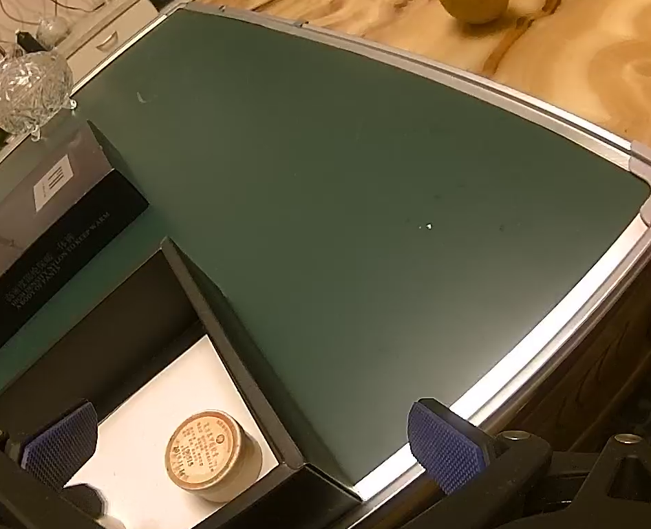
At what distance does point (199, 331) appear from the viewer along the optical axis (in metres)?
0.299

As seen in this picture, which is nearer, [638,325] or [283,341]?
[283,341]

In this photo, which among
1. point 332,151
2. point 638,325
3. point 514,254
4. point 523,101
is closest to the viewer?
point 514,254

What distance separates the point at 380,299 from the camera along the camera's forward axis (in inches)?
10.34

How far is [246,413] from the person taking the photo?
0.825ft

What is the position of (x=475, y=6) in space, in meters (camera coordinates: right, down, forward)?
(0.128, -0.209, 0.372)

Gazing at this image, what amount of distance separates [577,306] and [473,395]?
62 millimetres

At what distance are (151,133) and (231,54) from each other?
0.441ft

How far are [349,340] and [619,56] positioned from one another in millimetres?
284

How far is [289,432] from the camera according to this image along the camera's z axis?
176 mm

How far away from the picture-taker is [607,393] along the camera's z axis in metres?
0.471

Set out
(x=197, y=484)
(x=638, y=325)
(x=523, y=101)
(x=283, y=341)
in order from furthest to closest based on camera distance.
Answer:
(x=638, y=325), (x=523, y=101), (x=283, y=341), (x=197, y=484)

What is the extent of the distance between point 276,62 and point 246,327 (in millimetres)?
304

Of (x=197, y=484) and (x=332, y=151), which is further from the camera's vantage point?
(x=332, y=151)

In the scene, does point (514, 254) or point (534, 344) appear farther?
point (514, 254)

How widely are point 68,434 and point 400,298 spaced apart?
18.3 cm

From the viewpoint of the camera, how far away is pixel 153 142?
0.493 meters

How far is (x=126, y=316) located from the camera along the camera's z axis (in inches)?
10.92

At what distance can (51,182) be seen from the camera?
0.436m

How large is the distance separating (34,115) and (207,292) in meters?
0.618

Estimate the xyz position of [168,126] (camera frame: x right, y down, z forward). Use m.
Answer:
(-0.158, -0.144, 0.501)

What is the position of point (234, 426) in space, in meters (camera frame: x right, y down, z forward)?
(-0.039, 0.072, 0.219)

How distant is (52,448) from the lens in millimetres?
94
